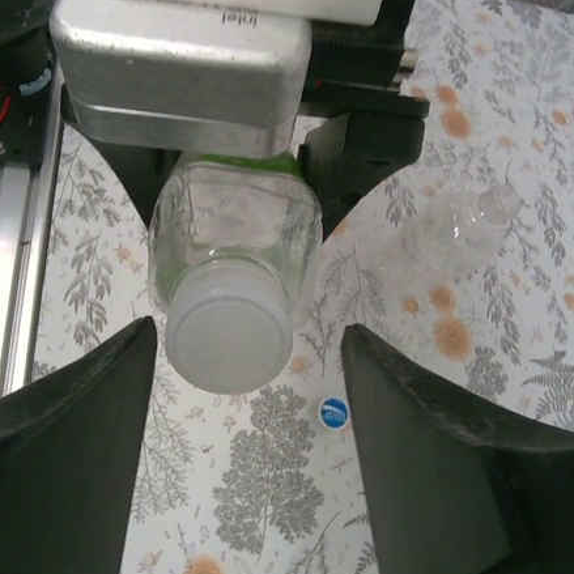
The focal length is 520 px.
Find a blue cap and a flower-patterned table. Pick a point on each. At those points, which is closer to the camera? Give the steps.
Blue cap: pixel (334, 412), depth ≈ 43.0 cm
Flower-patterned table: pixel (565, 387), depth ≈ 51.5 cm
Depths: 43.0 < 51.5
Answer: blue cap
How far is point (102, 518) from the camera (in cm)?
9.8
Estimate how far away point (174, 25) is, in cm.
7.9
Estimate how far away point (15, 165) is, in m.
0.45
